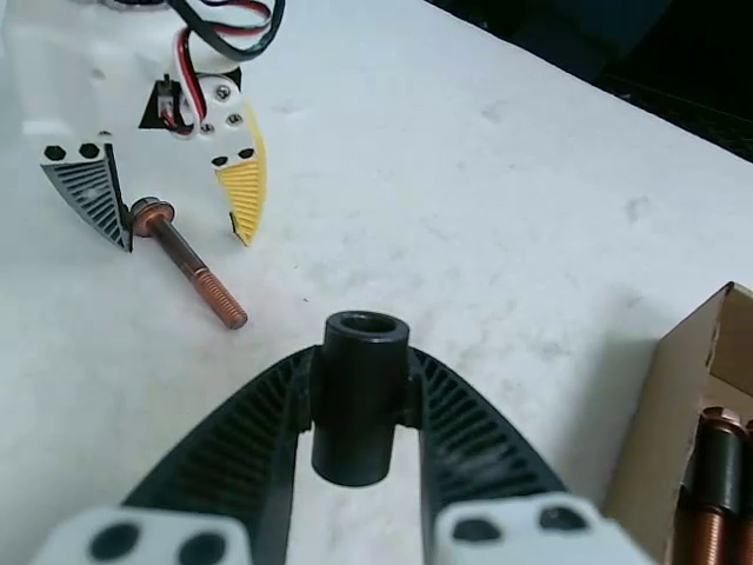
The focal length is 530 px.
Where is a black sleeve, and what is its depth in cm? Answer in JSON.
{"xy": [359, 341], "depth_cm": 12.1}
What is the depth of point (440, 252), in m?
0.280
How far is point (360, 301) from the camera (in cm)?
25.0
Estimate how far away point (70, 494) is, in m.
0.181
